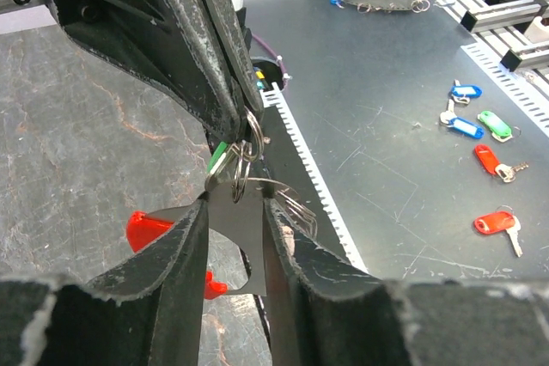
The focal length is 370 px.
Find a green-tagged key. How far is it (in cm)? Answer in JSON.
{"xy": [489, 118], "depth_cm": 53.7}
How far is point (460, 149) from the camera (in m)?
0.51
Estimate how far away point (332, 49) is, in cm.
64.2
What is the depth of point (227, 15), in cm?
10.0
